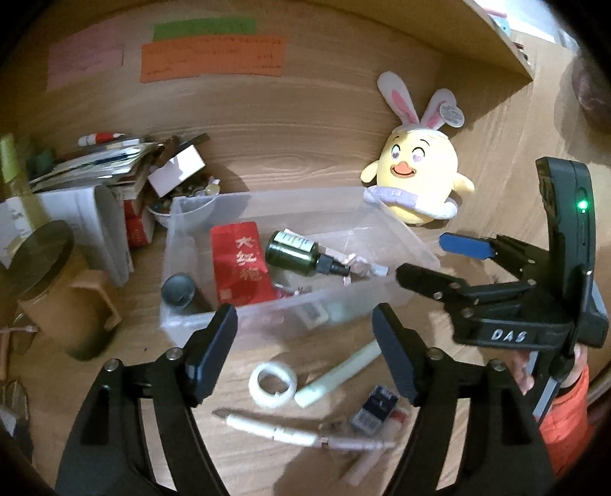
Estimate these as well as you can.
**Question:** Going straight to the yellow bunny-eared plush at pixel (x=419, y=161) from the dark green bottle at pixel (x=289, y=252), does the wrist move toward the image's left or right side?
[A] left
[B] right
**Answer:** [B] right

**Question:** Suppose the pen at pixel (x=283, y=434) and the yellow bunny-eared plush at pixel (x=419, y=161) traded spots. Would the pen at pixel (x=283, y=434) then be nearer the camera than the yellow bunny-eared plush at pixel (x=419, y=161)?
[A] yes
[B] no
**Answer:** [B] no

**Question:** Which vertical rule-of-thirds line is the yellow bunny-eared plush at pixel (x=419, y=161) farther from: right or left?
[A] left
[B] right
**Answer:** [A] left

